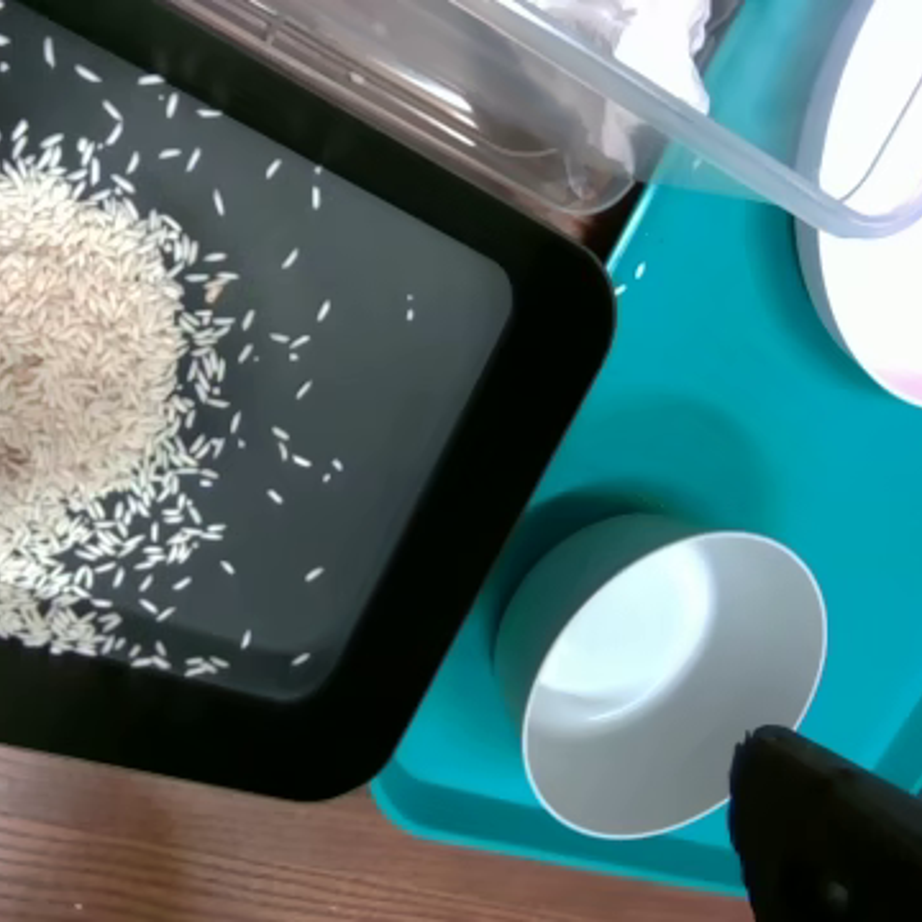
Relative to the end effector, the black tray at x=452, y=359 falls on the right.
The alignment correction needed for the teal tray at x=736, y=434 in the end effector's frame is 15 centimeters to the right and 6 centimeters down.
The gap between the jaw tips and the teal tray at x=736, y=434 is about 27 centimeters.
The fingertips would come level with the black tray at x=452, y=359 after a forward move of 19 centimeters.
